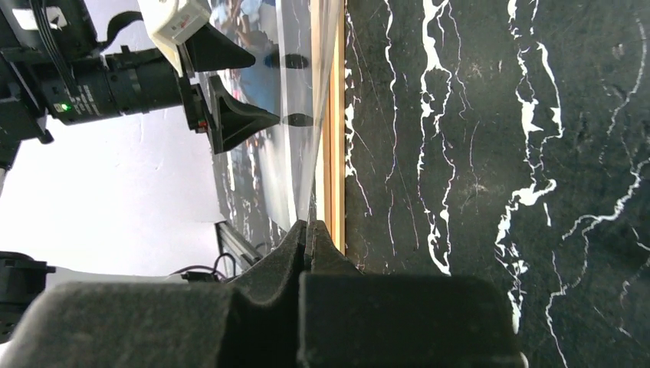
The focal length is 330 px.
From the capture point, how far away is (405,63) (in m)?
0.22

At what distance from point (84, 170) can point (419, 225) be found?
78.4 centimetres

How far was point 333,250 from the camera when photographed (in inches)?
4.06

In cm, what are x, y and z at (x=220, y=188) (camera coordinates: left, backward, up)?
(25.2, -79.7, -0.2)

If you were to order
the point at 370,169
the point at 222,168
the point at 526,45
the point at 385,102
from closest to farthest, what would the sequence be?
the point at 526,45, the point at 385,102, the point at 370,169, the point at 222,168

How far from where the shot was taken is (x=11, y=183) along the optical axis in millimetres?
675

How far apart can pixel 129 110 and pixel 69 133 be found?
1.775ft

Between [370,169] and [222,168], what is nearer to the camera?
[370,169]

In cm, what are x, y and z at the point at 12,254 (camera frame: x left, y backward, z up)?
(39.2, -41.2, -8.3)

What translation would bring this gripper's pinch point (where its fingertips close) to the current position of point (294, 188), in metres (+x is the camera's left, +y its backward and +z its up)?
(0.030, -0.259, 0.016)

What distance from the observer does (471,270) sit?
20.6cm

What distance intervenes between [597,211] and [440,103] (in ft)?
0.32

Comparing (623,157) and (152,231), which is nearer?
(623,157)

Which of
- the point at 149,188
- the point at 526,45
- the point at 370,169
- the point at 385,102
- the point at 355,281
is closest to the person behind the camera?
the point at 355,281

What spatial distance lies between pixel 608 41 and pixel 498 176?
2.91 inches

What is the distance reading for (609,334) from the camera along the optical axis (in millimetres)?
147

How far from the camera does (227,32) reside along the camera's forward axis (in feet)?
1.74

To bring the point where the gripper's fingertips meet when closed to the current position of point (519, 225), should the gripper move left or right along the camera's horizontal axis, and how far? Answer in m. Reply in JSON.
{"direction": "right", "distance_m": 0.110}

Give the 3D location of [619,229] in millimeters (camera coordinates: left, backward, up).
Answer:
(-122, -137, -18)

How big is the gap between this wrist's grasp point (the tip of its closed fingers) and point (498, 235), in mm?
111

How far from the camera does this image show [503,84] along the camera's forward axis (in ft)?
0.55

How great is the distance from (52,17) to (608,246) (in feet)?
1.24

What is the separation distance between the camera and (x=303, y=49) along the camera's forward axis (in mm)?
332

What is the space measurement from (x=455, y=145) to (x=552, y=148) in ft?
0.18

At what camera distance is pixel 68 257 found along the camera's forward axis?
2.446ft

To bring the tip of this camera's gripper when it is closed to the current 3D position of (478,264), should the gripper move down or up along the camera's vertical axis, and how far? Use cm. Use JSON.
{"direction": "down", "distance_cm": 2.9}

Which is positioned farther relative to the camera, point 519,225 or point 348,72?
point 348,72
